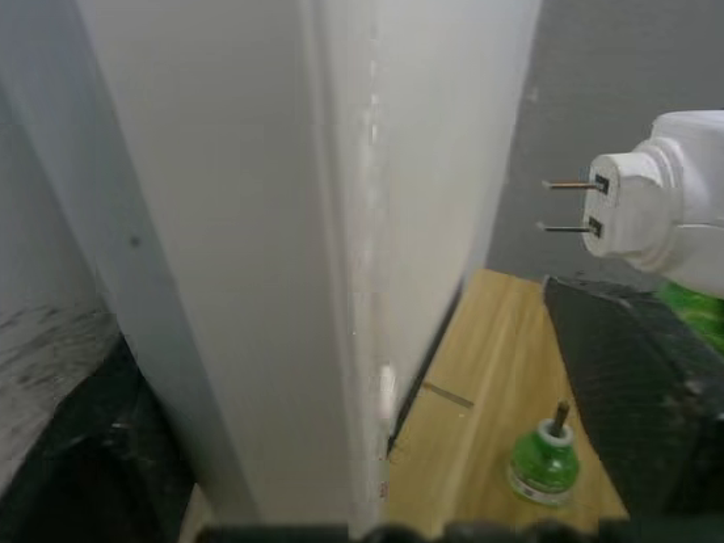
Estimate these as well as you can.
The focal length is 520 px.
The camera is separated from the spot at pixel 207,502 by 3 inches.
Comparing the spot at pixel 534,328 and the spot at pixel 289,476, the smaller distance from the camera belongs to the spot at pixel 289,476.
Between the spot at pixel 607,295 and the spot at pixel 70,430, the one more in the foreground is the spot at pixel 70,430.
The camera sees the spot at pixel 652,510 at a depth of 3 inches.
The estimated depth of the spot at pixel 281,193 from the camera is 2 inches.
